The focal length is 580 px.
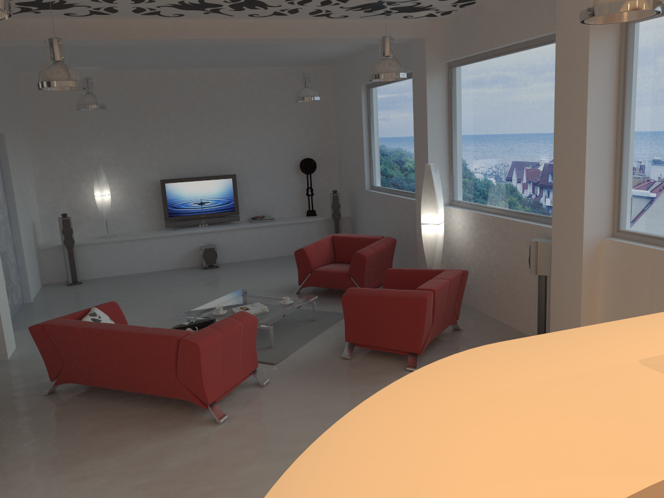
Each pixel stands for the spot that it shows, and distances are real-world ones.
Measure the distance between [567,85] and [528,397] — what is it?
14.7 ft

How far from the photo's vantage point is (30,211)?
30.4 feet

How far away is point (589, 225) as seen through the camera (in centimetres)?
486

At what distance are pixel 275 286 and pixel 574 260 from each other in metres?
4.71

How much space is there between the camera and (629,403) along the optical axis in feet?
3.10

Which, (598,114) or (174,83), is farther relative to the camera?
(174,83)

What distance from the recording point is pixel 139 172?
10.4 meters

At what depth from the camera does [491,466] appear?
0.86 meters

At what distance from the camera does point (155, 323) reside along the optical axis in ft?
23.7

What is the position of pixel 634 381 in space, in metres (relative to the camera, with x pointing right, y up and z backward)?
(0.54, -0.24, -1.02)

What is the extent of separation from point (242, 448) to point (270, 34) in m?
4.52

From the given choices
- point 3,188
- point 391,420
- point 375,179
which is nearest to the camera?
point 391,420

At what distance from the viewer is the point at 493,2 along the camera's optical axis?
6.02 m

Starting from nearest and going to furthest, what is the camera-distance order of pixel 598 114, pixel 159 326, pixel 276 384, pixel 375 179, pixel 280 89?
1. pixel 598 114
2. pixel 276 384
3. pixel 159 326
4. pixel 375 179
5. pixel 280 89

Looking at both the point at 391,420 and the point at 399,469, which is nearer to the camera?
the point at 399,469

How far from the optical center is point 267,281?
902 centimetres

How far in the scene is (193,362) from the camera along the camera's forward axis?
14.6 feet

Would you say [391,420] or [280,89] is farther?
[280,89]

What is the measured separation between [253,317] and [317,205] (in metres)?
6.56

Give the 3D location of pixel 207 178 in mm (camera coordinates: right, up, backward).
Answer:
(-2273, 1288, -10525)

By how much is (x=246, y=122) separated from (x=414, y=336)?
673cm

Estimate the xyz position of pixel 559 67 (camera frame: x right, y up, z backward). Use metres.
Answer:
(1.94, 1.55, -4.91)

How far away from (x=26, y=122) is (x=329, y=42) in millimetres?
5787
